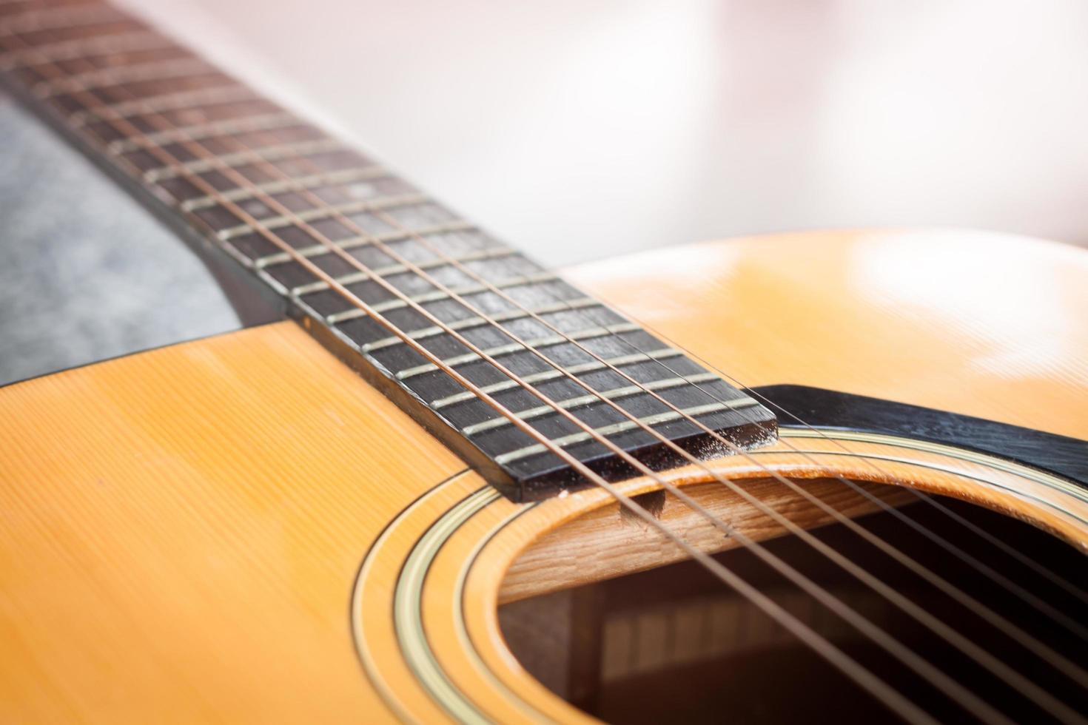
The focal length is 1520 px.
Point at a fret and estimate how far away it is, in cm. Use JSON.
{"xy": [592, 399], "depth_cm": 29.7}
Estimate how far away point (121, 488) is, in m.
0.279
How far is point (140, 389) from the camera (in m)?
0.307
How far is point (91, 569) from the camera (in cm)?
26.1
